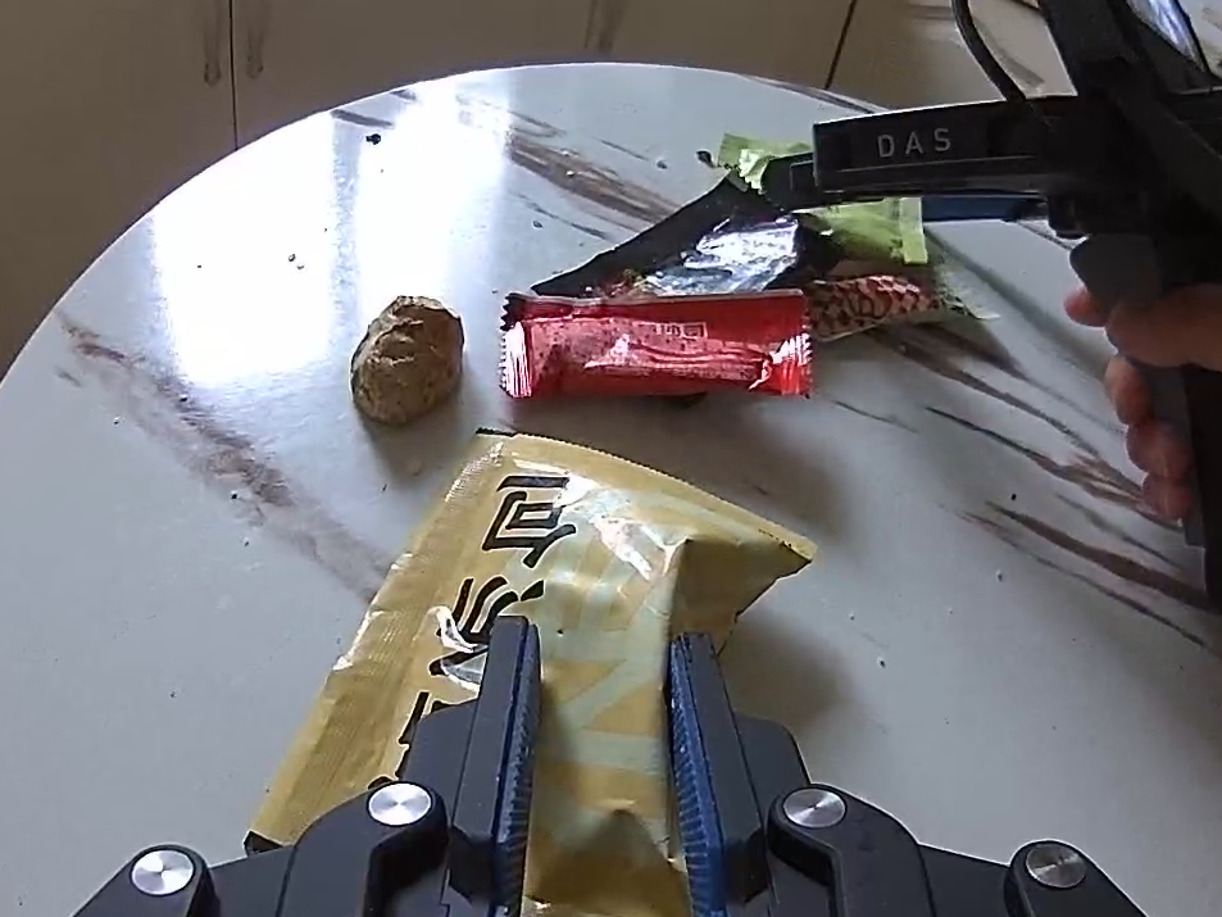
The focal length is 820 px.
- What is the length of the red snack wrapper @ (748, 340) at its widest or tallest, whichever is longer?
- approximately 8.0 cm
- What's the distance from my viewpoint to the red snack wrapper @ (748, 340)?
- approximately 20.7 cm
